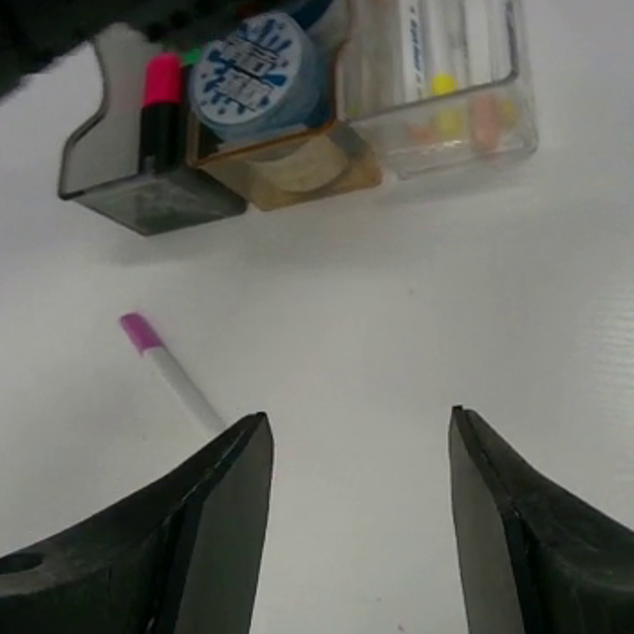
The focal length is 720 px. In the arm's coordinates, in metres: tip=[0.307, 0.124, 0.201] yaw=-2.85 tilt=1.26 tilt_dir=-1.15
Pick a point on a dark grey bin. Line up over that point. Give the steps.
Dark grey bin: pixel (138, 186)
Spot straight below the gripper: (532, 515)
Gap right in the image ≈ -0.172 m
Gap up in the image ≈ 0.165 m
Image right, in the arm's axes = (cos(yaw), sin(yaw)) = (cos(-2.85), sin(-2.85)) = (-0.958, -0.287)
Image up, in the arm's axes = (-sin(yaw), cos(yaw)) = (0.287, -0.958)
Move = gap right × image right + gap up × image up = -0.172 × (-0.958, -0.287) + 0.165 × (0.287, -0.958) = (0.212, -0.109) m
Goal = tip + move = (0.307, 0.124) + (0.212, -0.109) = (0.519, 0.015) m
Length of the move = √(0.212² + (-0.109)²) = 0.238 m
Lined up before the move (within 0.02 m)? 0.238 ≥ 0.02, so no
